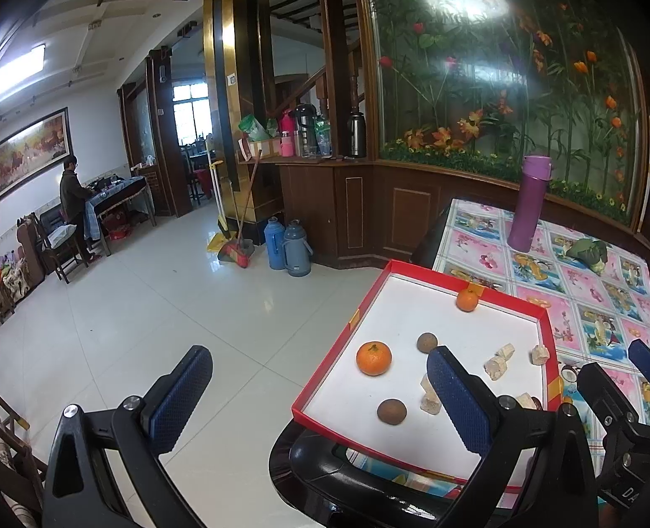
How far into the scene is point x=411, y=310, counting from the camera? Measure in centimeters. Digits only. 32.4
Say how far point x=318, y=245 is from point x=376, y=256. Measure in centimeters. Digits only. 41.6
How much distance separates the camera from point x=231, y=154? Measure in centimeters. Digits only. 189.3
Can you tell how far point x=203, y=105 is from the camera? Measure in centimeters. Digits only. 431.7
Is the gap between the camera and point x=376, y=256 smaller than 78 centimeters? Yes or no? No
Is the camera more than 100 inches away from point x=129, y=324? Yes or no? No
